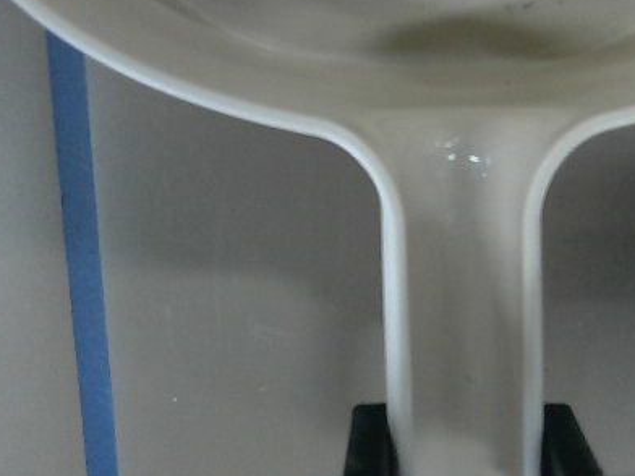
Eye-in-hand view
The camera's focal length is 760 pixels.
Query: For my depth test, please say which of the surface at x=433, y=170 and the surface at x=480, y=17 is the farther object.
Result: the surface at x=480, y=17
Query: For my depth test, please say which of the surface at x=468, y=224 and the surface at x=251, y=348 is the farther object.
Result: the surface at x=251, y=348
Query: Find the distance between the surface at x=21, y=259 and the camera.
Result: around 230 millimetres
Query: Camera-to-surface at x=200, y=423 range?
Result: around 238 millimetres
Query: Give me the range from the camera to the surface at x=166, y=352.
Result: around 233 millimetres
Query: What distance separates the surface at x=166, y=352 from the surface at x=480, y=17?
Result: around 132 millimetres
